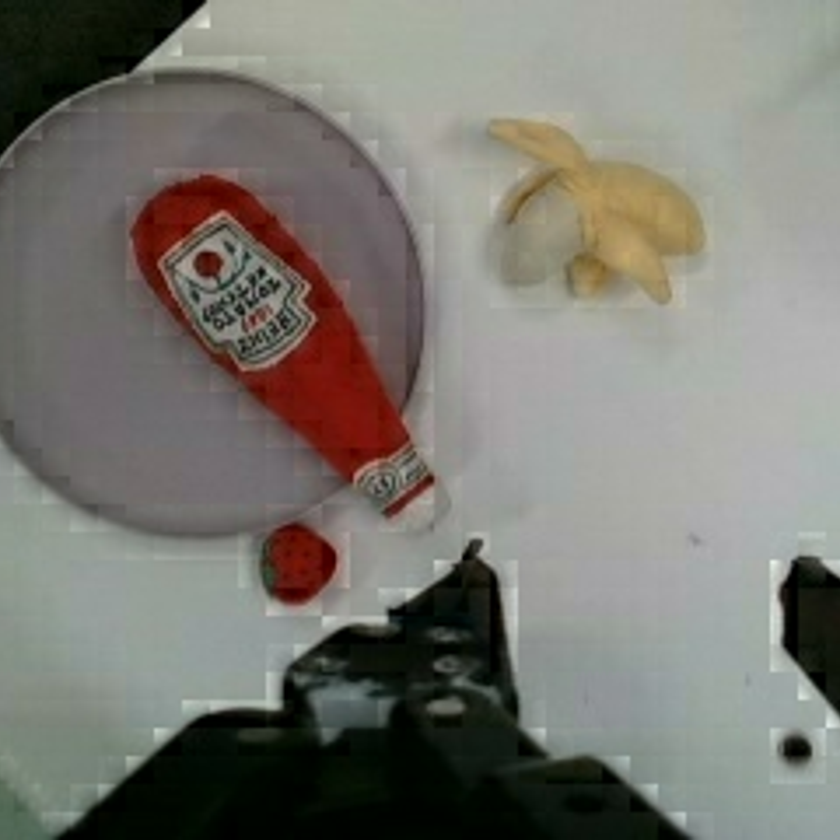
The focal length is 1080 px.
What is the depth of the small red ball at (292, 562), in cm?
55.5
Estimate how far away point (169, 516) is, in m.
0.55
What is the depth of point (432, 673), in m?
0.12
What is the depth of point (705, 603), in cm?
56.9
